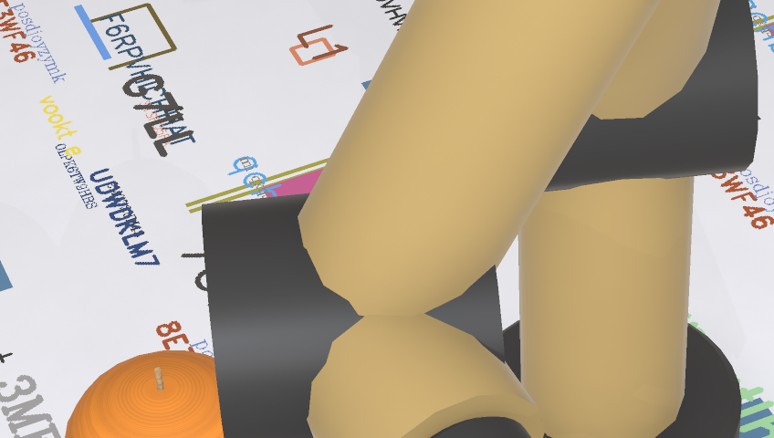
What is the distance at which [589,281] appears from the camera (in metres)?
0.926

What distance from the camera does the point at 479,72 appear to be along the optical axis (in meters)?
0.742

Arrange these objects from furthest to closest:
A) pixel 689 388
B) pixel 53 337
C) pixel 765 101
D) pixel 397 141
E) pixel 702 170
pixel 765 101
pixel 53 337
pixel 689 388
pixel 702 170
pixel 397 141

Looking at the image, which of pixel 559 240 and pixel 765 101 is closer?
pixel 559 240

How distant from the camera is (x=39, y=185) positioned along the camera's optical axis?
1167 mm

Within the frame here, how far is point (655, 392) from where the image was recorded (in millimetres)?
973

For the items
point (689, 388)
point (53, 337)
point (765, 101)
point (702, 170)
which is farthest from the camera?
point (765, 101)

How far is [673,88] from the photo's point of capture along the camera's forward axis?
85.2cm

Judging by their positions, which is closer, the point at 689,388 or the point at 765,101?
the point at 689,388

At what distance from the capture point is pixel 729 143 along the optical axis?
874mm

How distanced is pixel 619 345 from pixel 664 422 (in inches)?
2.25

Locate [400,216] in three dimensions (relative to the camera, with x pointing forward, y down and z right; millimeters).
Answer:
(774, -1, 4)

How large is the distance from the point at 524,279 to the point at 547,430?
0.071 metres

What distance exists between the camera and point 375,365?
2.575 ft

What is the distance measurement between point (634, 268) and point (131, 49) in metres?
0.390

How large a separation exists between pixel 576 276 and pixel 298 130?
0.289 meters

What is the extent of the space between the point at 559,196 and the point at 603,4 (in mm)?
186

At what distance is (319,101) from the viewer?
1201 mm

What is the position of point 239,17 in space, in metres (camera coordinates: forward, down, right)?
(1.250, -0.098, -0.072)

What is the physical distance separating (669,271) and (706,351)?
97 mm

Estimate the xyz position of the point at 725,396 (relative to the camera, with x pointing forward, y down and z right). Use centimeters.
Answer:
(100.4, 6.9, 13.2)

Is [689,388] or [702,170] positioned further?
[689,388]

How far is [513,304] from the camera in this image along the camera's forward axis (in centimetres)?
109.6
